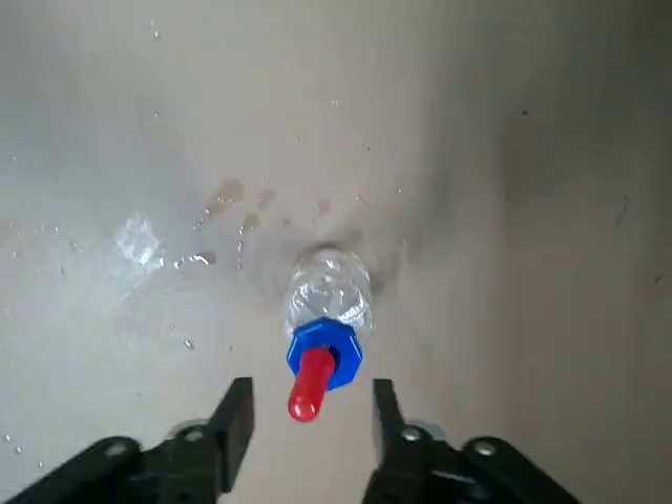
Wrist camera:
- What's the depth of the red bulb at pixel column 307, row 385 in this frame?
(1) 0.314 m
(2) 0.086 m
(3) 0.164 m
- 3
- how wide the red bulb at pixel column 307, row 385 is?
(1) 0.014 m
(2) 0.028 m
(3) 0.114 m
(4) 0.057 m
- 1
